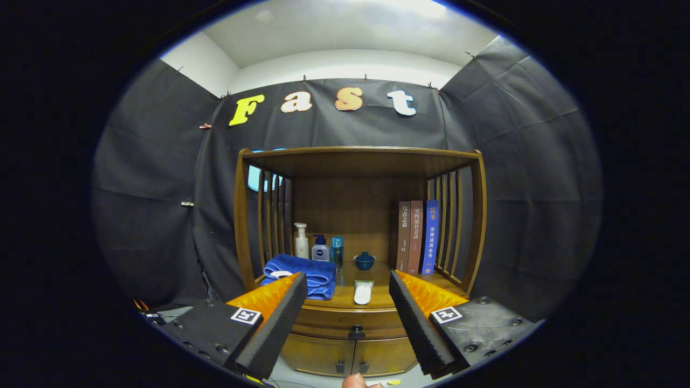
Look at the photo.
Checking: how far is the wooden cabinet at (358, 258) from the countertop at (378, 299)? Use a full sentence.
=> The direct distance between the wooden cabinet at (358, 258) and the countertop at (378, 299) works out to 21.6 cm.
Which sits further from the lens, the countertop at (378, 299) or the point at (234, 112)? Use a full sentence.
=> Between the point at (234, 112) and the countertop at (378, 299), the greater distance from the camera belongs to the point at (234, 112).
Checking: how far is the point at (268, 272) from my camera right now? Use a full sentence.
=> The image puts the point at (268, 272) at a depth of 36.0 cm.
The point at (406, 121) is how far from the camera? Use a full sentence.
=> The camera is separated from the point at (406, 121) by 105.8 cm.
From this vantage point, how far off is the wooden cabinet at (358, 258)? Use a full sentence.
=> Looking through the camera, the wooden cabinet at (358, 258) is about 56.2 cm away.
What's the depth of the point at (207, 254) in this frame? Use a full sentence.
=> Looking through the camera, the point at (207, 254) is about 91.1 cm away.
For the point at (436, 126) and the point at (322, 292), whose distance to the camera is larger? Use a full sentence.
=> In terms of distance to the camera, between the point at (436, 126) and the point at (322, 292) the larger belongs to the point at (436, 126).
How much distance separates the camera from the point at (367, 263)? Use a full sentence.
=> The point at (367, 263) sits 54.6 cm from the camera.
